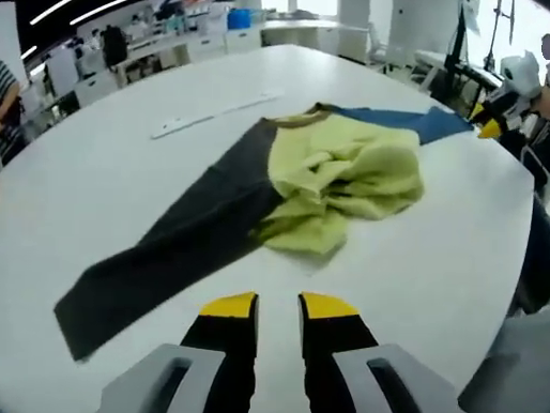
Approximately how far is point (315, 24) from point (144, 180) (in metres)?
3.247

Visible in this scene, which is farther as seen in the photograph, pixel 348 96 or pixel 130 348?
pixel 348 96

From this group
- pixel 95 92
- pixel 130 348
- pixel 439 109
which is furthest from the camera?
pixel 95 92

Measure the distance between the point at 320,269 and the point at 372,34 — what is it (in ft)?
11.745

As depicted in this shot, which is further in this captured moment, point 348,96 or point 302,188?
point 348,96

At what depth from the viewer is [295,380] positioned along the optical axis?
0.483 feet

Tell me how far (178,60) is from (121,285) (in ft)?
8.756

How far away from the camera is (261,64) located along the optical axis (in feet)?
2.144

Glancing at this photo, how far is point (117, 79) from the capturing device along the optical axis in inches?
59.66

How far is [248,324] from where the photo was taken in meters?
0.083

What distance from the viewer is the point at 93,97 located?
1457mm

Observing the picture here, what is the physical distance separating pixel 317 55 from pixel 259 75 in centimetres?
36.3

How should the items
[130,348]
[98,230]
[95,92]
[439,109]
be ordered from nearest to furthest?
[130,348] < [98,230] < [439,109] < [95,92]

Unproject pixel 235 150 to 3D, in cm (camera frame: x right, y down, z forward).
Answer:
(-5.8, -8.3, 32.6)

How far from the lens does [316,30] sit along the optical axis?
7.055ft

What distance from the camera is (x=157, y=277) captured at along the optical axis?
0.195m

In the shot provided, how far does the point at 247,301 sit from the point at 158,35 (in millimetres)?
6035

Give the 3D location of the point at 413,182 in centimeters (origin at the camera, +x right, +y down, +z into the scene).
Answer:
(16.9, -2.8, 23.8)

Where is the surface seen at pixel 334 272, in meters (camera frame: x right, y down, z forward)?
(0.057, 0.063, 0.205)

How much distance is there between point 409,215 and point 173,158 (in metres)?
0.345

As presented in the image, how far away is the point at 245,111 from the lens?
41.5 centimetres

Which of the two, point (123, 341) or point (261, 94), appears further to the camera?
point (261, 94)

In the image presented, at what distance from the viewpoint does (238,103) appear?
443 millimetres
